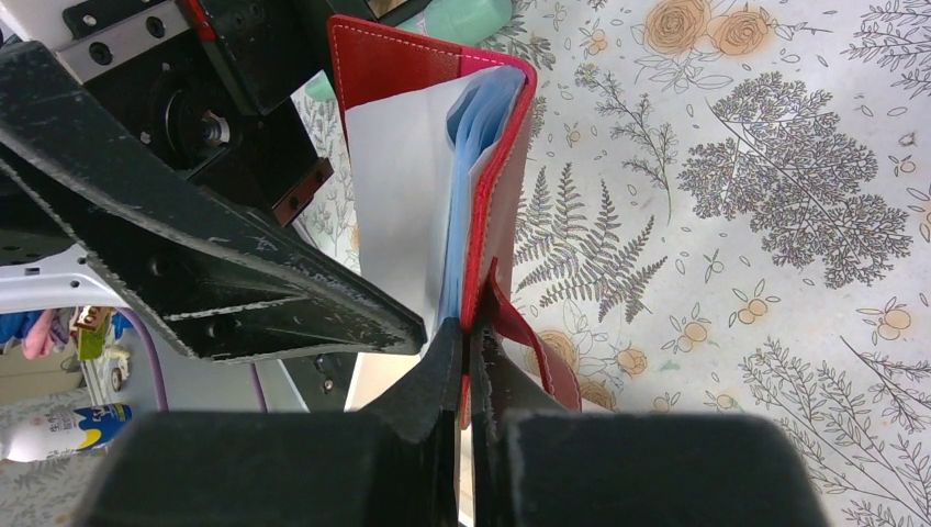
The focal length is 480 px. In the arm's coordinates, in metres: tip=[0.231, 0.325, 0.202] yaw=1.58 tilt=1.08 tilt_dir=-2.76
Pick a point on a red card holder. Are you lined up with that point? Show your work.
Red card holder: pixel (392, 60)
Where the gripper would land if lowered vertically: (639, 319)
Gap right in the image ≈ -0.021 m
Gap up in the image ≈ 0.089 m
Image right, in the arm's axes = (cos(yaw), sin(yaw)) = (cos(1.58), sin(1.58)) = (-0.009, 1.000)
Image up, in the arm's axes = (-sin(yaw), cos(yaw)) = (-1.000, -0.009)
Move = gap right × image right + gap up × image up = -0.021 × (-0.009, 1.000) + 0.089 × (-1.000, -0.009) = (-0.089, -0.022) m
Target = tip + move = (0.231, 0.325) + (-0.089, -0.022) = (0.142, 0.303) m
Distance to move = √((-0.089)² + (-0.022)²) = 0.092 m
Lined up (within 0.02 m)? 0.092 ≥ 0.02, so no
